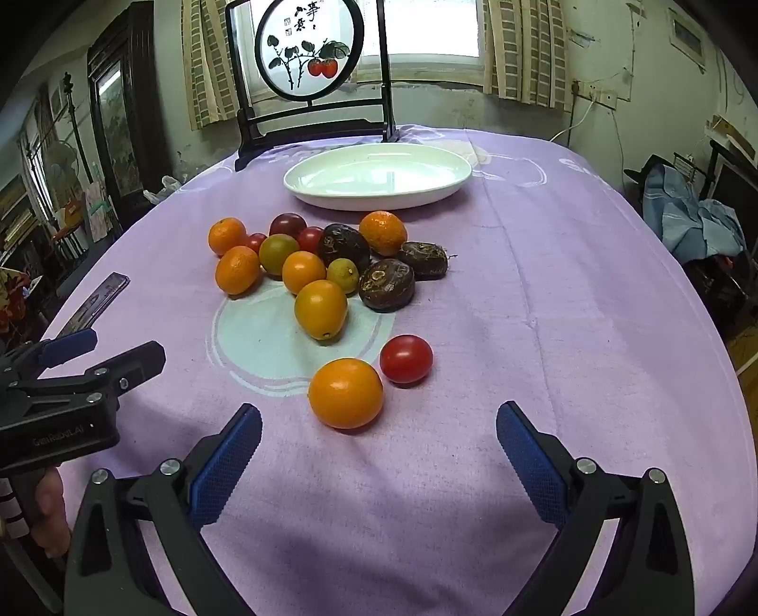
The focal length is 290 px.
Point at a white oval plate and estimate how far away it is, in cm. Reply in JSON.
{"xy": [378, 175], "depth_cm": 39.9}
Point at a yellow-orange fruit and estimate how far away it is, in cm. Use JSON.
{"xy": [346, 393], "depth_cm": 13.9}
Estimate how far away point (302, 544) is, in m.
0.112
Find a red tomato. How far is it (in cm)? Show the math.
Location: (405, 357)
Edge pixels: (398, 335), (414, 383)
Size in pixels = √((414 − 398)² + (383 − 335)²) = 51 px
Actual size ≈ 2.9 cm
Distance from the camera = focal length × actual size / size in pixels = 290 × 2.9 / 51 = 16.5 cm
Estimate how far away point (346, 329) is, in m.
0.208
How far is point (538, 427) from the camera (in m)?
0.144
